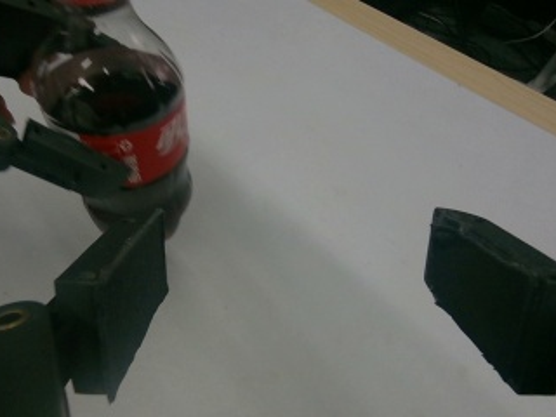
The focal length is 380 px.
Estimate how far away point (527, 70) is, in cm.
148.2
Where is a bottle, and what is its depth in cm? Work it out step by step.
Position in the image: (110, 96)
Opposite edges: (49, 123), (184, 114)
Size in pixels = √((184 − 49)² + (123 − 114)²) = 135 px
True size ≈ 5.5 cm
Distance from the camera = focal length × true size ÷ size in pixels = 380 × 5.5 ÷ 135 = 15.5 cm
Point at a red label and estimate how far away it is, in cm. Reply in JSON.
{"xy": [150, 148], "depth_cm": 16.4}
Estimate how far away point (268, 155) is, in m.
0.33
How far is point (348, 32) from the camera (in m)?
0.45
